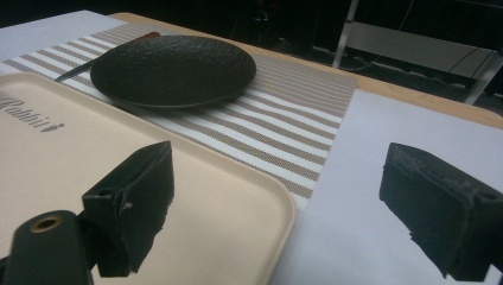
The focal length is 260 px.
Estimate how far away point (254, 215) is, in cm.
20.1
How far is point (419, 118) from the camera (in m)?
0.329
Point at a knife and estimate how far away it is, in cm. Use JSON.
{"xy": [67, 74], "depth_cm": 34.4}
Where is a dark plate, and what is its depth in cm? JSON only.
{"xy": [169, 71], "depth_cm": 35.7}
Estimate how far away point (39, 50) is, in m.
0.396
